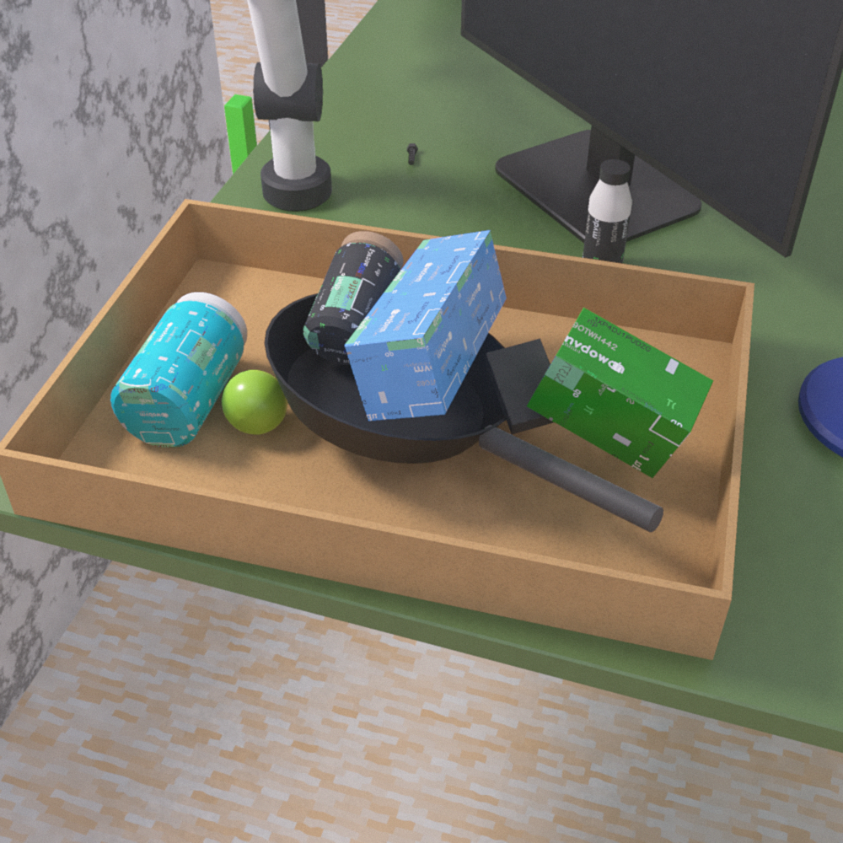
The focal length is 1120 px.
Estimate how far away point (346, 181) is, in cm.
137.6
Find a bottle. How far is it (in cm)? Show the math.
Position in the image: (609, 214)
Opposite edges: (588, 207), (630, 213)
Apparent size = sqrt((630 - 588)**2 + (213 - 207)**2) = 42 px
Actual size ~ 4.4 cm
Distance = focal length * actual size / apparent size = 1120 * 4.4 / 42 = 117.3 cm
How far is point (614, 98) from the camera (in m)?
1.26
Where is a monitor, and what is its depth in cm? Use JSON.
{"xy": [673, 104], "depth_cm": 118.3}
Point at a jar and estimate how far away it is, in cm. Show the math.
Position in the image: (180, 371)
Opposite edges: (137, 438), (227, 302)
Apparent size = sqrt((227 - 137)**2 + (438 - 302)**2) = 163 px
Actual size ~ 15.5 cm
Distance = focal length * actual size / apparent size = 1120 * 15.5 / 163 = 106.5 cm
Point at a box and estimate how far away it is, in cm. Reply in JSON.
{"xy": [427, 328], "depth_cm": 89.1}
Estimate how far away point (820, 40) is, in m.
0.99
